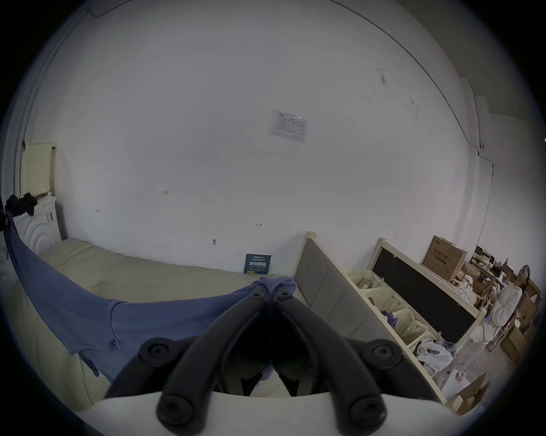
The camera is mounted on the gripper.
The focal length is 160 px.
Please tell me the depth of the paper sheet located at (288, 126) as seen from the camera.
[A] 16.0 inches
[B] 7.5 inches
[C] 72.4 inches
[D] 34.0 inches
D

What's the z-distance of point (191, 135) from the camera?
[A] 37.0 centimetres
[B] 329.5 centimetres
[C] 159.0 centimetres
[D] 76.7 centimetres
D

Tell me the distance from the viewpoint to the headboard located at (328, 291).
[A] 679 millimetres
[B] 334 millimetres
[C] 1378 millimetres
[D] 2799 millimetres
A

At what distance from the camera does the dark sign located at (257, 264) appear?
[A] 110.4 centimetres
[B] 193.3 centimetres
A

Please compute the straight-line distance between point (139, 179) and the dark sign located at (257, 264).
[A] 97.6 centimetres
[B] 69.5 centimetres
A

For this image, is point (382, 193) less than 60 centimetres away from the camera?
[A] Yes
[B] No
B

